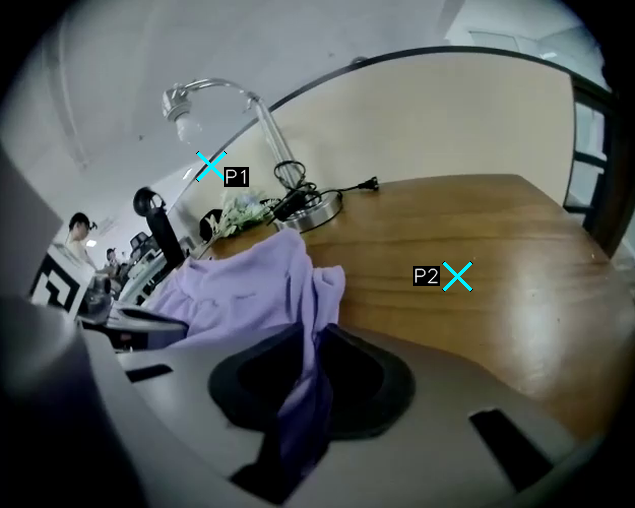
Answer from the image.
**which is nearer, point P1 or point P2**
point P2

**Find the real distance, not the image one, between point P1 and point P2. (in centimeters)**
74.5 centimeters

